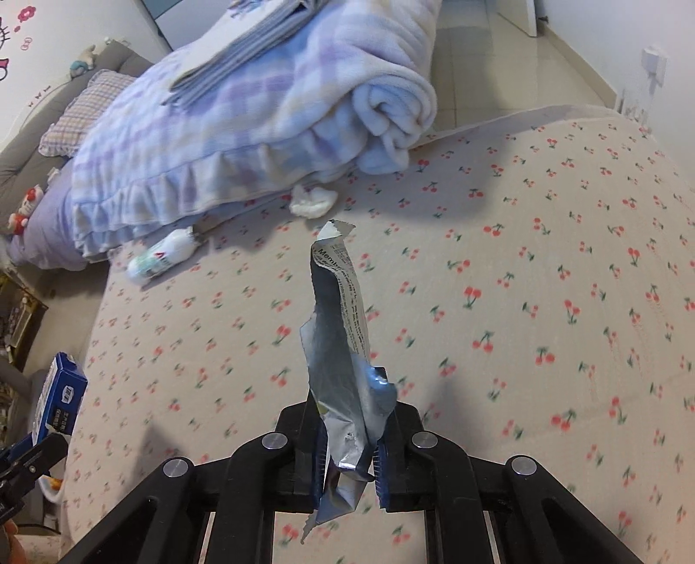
<question>Between the point at (250, 71) and the point at (303, 121), what's the distance? I need it in centimetres. Write numbers in words.</question>
<answer>Eight centimetres.</answer>
<question>Quick one: depth of the point at (555, 421)? I need it in centimetres. Write numbers in words.</question>
<answer>Fifteen centimetres.</answer>
<question>I'd like the distance from the camera to the point at (472, 379). I need it in centimetres. Write numbers in words.</question>
<answer>Nineteen centimetres.</answer>
<question>Find the real distance, not the image one, between the point at (555, 421) and the point at (538, 123). I need it in centimetres. Write numbers in words.</question>
<answer>Thirty-six centimetres.</answer>
